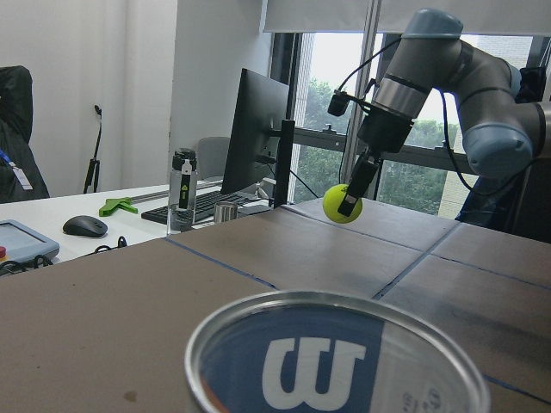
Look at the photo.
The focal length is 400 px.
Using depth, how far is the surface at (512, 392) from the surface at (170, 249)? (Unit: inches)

21.6 in

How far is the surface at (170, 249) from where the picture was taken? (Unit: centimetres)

72.3 cm or so.

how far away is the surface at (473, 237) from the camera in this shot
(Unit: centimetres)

106.7 cm, roughly.

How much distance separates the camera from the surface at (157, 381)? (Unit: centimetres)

Roughly 38.9 cm from the viewpoint.

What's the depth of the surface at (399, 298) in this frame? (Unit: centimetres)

About 63.7 cm.

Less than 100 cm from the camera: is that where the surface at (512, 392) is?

yes

